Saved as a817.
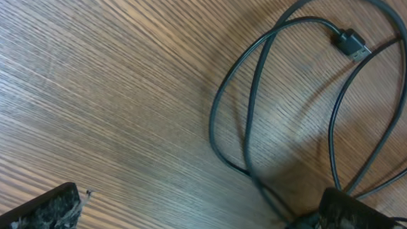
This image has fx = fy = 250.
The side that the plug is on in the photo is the right.
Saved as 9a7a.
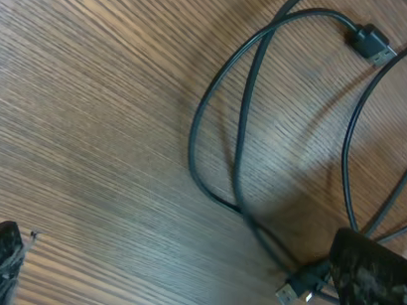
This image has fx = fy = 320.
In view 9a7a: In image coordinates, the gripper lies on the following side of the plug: left.
